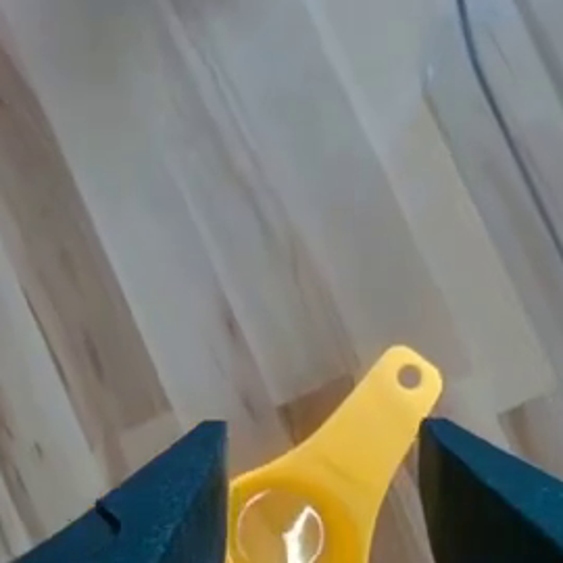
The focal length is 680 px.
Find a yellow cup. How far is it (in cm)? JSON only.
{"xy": [307, 499], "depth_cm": 28.6}
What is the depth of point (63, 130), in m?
0.323
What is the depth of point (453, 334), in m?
0.310
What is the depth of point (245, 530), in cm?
30.7
